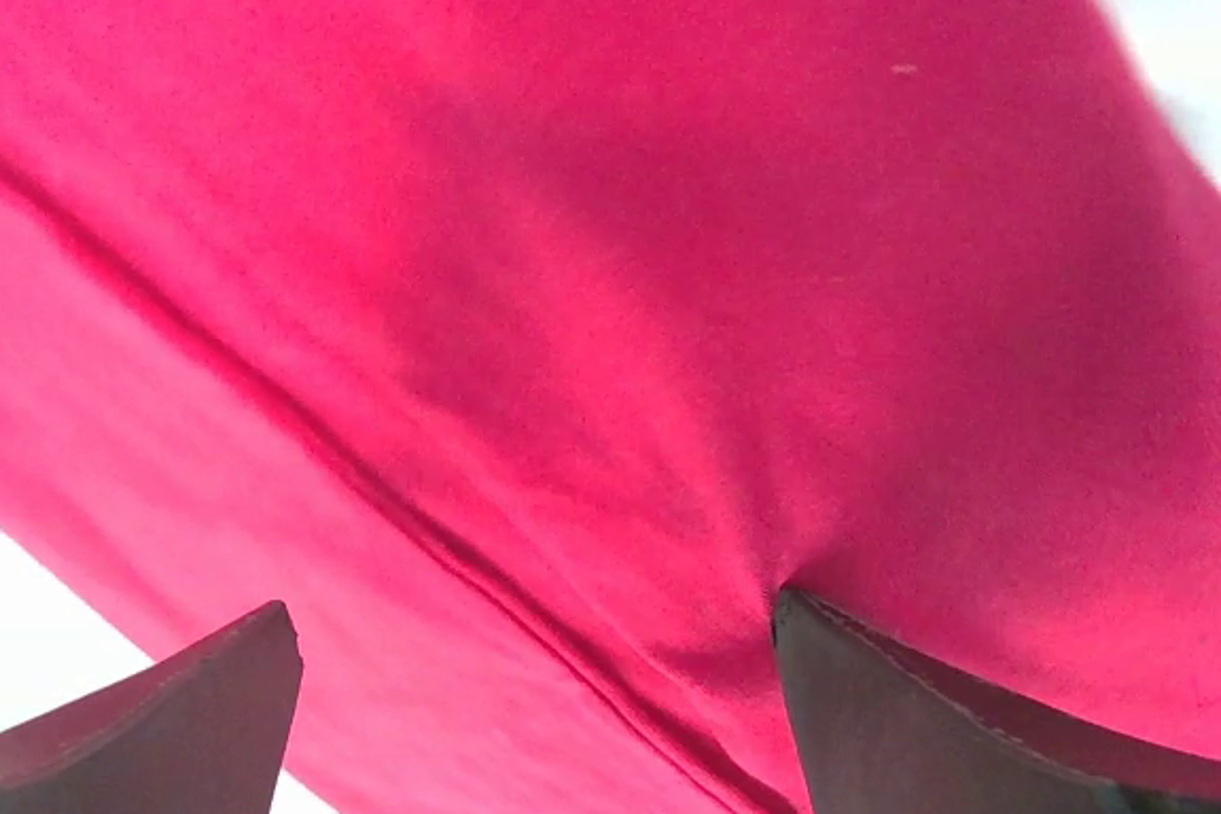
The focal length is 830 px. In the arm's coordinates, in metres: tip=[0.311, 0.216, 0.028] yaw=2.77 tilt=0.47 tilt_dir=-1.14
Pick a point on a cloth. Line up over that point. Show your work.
Cloth: at (511, 335)
Where the gripper would land: (561, 569)
Gap right in the picture ≈ -0.009 m
Gap up in the picture ≈ 0.046 m
Picture right, in the arm's axes = (cos(yaw), sin(yaw)) = (cos(2.77), sin(2.77)) = (-0.932, 0.363)
Picture up, in the arm's axes = (-sin(yaw), cos(yaw)) = (-0.363, -0.932)
Move = gap right × picture right + gap up × picture up = -0.009 × (-0.932, 0.363) + 0.046 × (-0.363, -0.932) = (-0.008, -0.046) m
New position = tip + move = (0.311, 0.216) + (-0.008, -0.046) = (0.303, 0.170) m
Distance to move = √((-0.008)² + (-0.046)²) = 0.047 m
Already lined up (within 0.02 m)? 0.047 ≥ 0.02, so no
